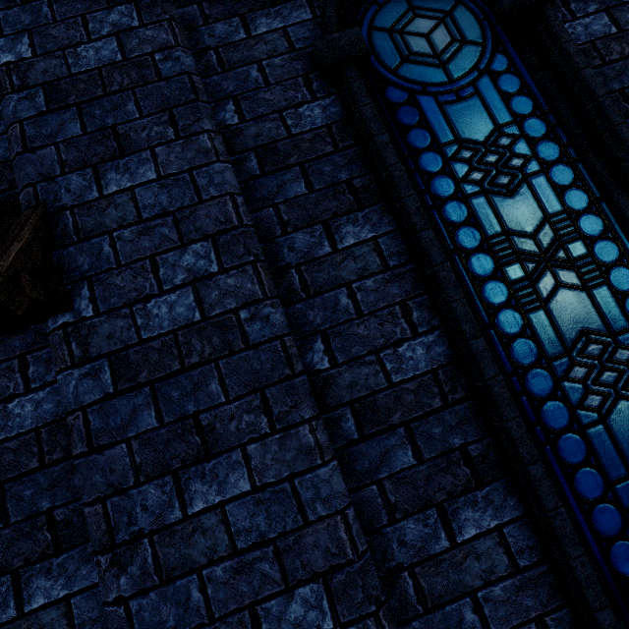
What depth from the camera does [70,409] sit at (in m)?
1.33

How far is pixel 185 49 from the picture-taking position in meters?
1.71

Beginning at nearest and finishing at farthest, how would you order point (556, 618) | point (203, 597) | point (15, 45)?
1. point (203, 597)
2. point (556, 618)
3. point (15, 45)

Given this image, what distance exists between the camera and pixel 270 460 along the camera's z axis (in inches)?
50.8

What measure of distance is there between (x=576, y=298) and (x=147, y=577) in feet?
7.74

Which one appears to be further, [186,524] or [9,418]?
[9,418]

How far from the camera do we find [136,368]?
1.36 m

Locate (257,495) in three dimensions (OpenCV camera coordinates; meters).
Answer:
(-0.23, 0.73, 1.26)

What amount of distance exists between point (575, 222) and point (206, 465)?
7.42 ft

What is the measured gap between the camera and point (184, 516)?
125 cm

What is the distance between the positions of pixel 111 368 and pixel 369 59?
2.12 metres

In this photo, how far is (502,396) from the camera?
56.6 inches

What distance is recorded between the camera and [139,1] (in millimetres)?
1744

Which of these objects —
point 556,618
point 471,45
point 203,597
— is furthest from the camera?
point 471,45

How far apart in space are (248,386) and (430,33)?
95.6 inches

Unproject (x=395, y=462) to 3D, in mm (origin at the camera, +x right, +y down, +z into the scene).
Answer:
(384, 701, 1491)

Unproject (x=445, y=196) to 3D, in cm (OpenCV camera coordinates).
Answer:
(75, -67, 179)

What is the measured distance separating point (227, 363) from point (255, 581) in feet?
2.76

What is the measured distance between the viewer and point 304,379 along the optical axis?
1380 millimetres

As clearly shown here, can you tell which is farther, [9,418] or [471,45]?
[471,45]

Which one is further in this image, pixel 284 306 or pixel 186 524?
pixel 284 306

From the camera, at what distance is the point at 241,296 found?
1423mm

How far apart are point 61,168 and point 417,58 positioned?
2.13m
